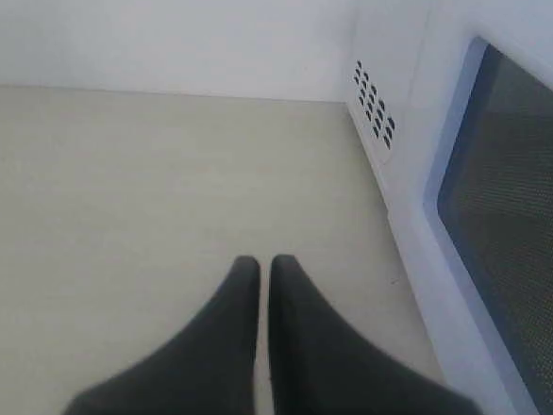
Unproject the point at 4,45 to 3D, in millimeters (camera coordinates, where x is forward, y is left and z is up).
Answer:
(558, 332, 198)

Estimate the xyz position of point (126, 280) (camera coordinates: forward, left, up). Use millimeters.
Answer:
(361, 115, -56)

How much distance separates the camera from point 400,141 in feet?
1.239

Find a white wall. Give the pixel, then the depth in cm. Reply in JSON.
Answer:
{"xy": [159, 34], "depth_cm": 54.9}

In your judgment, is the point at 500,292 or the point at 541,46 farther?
the point at 500,292

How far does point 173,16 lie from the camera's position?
1.747ft

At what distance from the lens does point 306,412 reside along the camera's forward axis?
54mm

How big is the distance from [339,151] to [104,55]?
0.314 m

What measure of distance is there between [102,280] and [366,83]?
1.030 feet

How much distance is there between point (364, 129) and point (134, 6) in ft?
0.983

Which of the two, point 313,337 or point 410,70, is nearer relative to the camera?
point 313,337

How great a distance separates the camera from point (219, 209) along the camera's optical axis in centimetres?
43.7

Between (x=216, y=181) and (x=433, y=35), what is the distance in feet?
0.824

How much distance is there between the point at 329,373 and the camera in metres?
0.066

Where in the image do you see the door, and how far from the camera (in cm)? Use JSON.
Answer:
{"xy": [508, 211], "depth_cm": 25.1}

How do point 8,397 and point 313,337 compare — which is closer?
point 313,337

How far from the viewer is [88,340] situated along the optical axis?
1.037 ft

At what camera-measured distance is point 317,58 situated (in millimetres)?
571

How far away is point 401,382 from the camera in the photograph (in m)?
0.064
